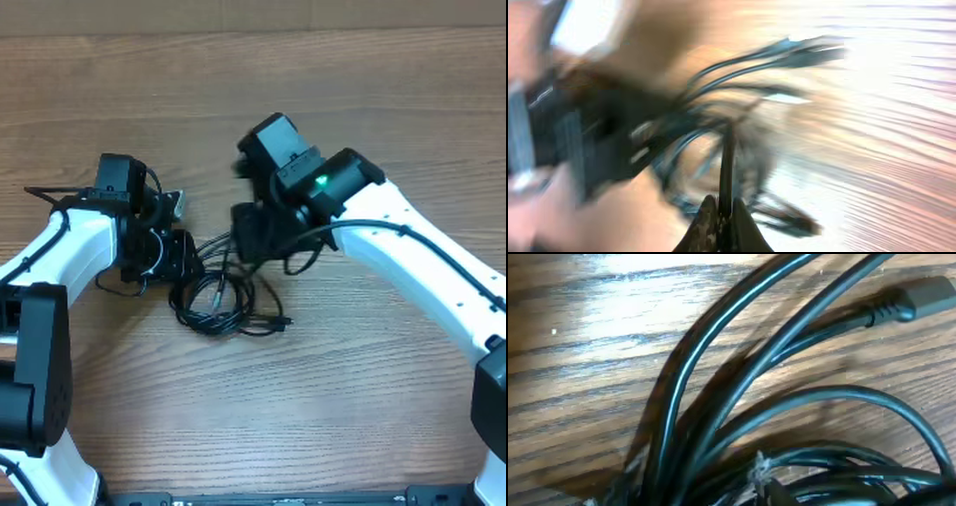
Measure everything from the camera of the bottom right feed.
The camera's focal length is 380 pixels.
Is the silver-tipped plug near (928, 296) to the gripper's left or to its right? Hmm, right.
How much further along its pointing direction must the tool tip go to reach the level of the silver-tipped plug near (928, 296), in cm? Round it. The silver-tipped plug near (928, 296) is 4cm ahead.
